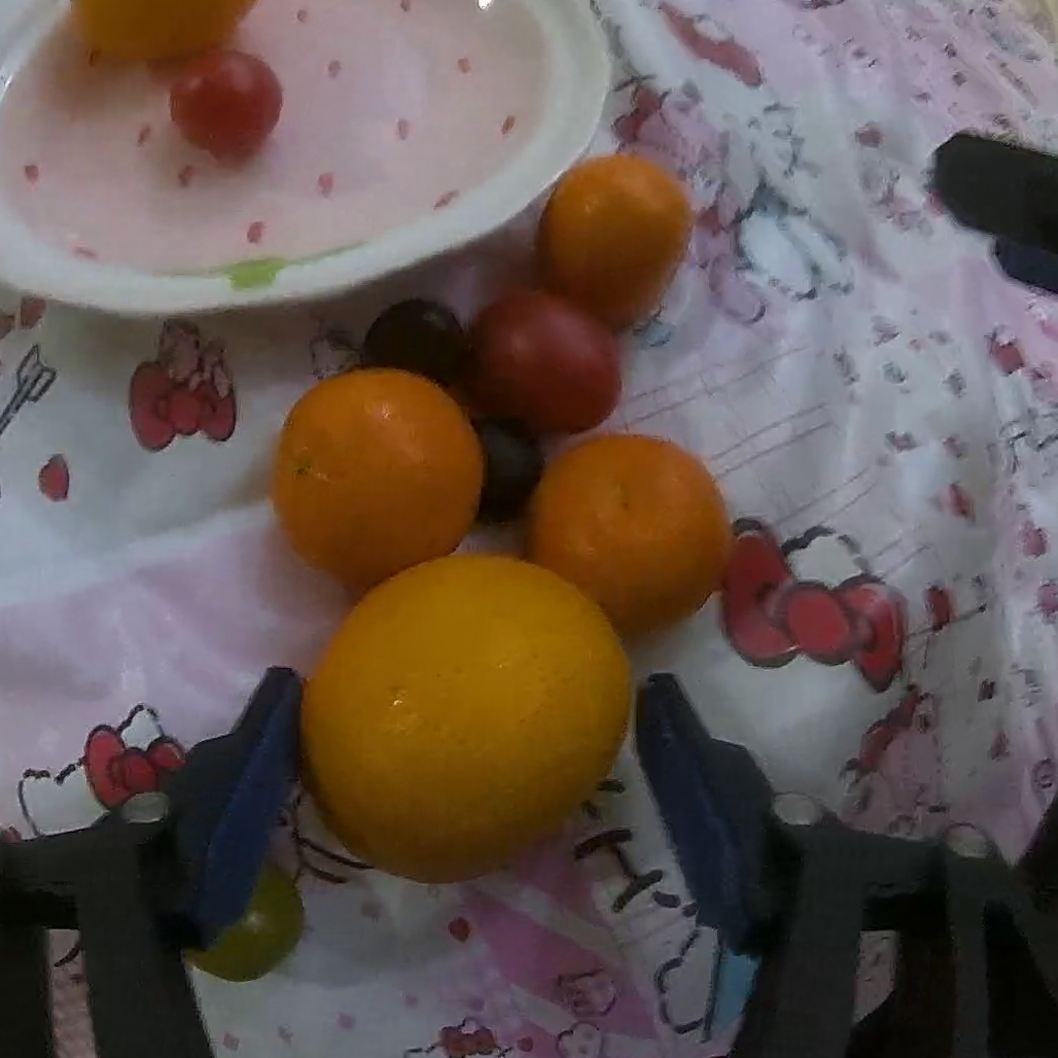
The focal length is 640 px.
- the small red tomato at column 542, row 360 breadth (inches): 1.3
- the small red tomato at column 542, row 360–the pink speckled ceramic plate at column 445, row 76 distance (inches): 4.5
